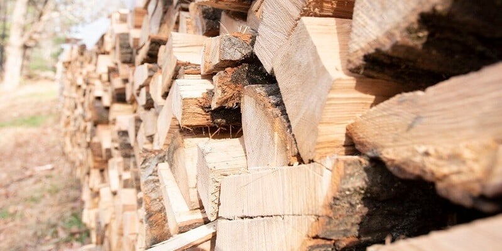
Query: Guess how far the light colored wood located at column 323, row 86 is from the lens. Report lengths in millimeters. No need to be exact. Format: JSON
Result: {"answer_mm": 661}
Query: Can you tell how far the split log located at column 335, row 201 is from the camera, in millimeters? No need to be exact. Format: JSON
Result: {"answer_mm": 654}
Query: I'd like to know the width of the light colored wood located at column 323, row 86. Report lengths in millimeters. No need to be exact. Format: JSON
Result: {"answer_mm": 140}
